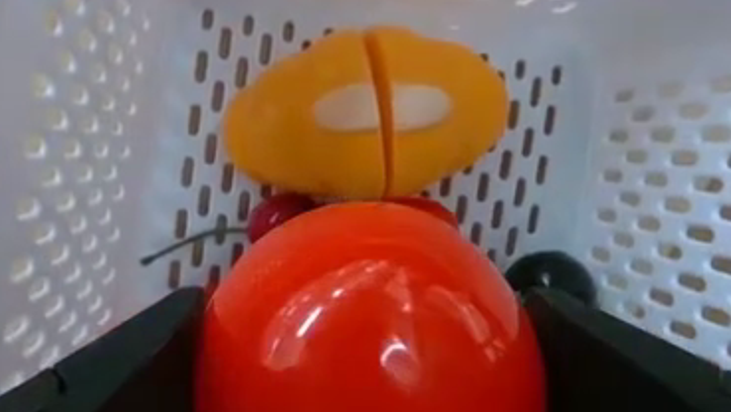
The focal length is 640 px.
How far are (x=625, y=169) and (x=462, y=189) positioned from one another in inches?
1.76

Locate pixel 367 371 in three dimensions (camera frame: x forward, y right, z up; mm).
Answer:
(83, 0, -21)

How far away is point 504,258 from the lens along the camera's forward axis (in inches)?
7.38

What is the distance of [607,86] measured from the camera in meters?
0.189

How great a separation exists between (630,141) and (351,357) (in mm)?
130

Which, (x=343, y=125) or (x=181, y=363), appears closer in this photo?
(x=181, y=363)

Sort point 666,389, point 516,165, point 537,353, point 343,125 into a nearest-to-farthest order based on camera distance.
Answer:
1. point 666,389
2. point 537,353
3. point 343,125
4. point 516,165

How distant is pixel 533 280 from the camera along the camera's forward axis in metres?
0.178

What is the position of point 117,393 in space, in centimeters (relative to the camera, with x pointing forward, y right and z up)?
(6.7, -2.7, -2.0)

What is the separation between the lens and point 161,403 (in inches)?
3.17

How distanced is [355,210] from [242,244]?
85 millimetres

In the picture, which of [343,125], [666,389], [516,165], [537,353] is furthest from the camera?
[516,165]

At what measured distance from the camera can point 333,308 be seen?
3.36 inches

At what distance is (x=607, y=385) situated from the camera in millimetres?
84

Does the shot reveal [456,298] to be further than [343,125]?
No

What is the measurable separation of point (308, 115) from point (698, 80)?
9.6cm

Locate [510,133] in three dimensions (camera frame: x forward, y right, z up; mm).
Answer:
(185, 40, 20)

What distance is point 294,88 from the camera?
15.5 cm

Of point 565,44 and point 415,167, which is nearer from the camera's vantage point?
point 415,167

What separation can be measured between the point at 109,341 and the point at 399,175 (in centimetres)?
9.0

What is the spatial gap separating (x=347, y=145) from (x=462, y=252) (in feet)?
0.213

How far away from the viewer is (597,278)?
187 millimetres

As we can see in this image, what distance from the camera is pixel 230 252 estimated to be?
0.174m
